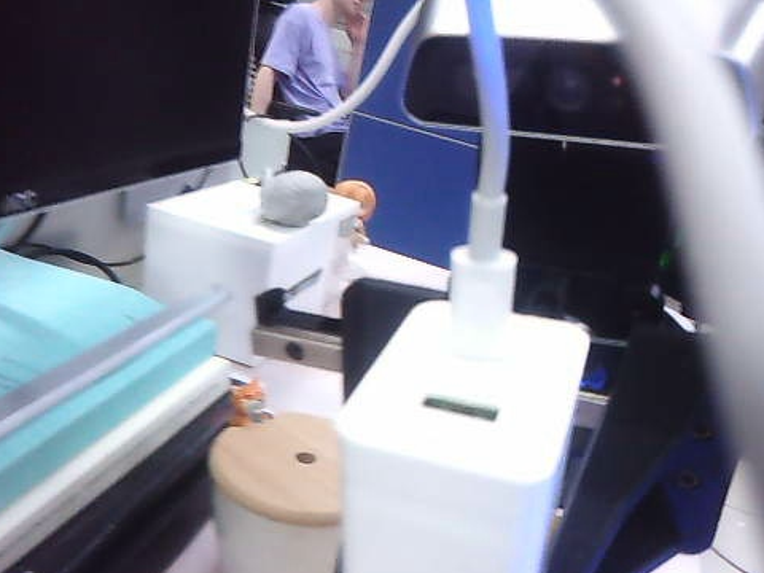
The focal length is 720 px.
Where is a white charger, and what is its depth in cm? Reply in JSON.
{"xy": [462, 532], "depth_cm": 10.2}
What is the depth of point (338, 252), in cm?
81.3
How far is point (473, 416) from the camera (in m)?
0.104
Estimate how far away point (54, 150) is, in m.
0.394
